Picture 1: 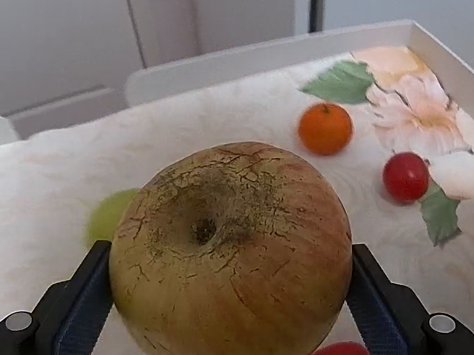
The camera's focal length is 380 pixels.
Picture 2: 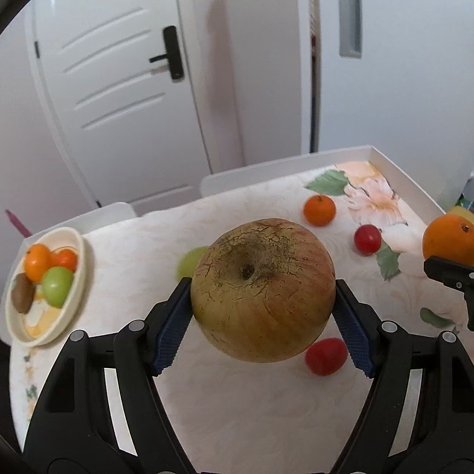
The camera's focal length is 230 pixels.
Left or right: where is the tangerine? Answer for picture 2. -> Right
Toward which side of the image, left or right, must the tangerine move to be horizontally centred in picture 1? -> Left
